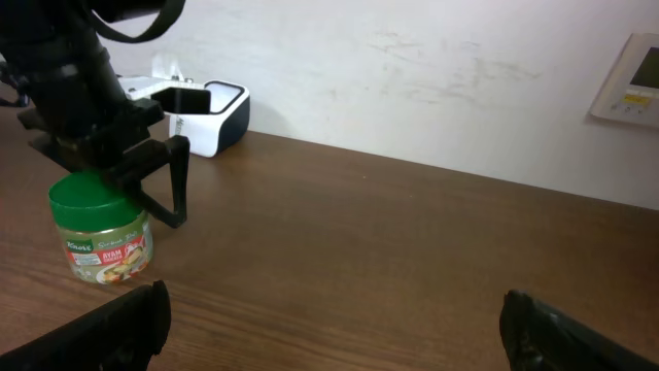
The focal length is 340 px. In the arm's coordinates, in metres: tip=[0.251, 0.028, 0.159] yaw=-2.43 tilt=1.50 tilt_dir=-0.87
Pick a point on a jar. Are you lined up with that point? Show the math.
Jar: at (100, 229)
Spot straight below the gripper: below the image
Error right in the image ≈ -0.168 m
Error up in the image ≈ 0.146 m
Image right, in the arm's axes = (cos(yaw), sin(yaw)) = (cos(-2.43), sin(-2.43)) = (-0.757, -0.653)
Image up, in the arm's axes = (-sin(yaw), cos(yaw)) = (0.653, -0.757)
Move = error right · image right + error up · image up = -0.168 · (-0.757, -0.653) + 0.146 · (0.653, -0.757) = (0.223, -0.001) m
Goal = tip + move = (0.251, 0.028) + (0.223, -0.001) = (0.474, 0.027) m
Length of the move = √(0.223² + (-0.001)²) = 0.223 m
Lined up (within 0.02 m)? 0.223 ≥ 0.02, so no
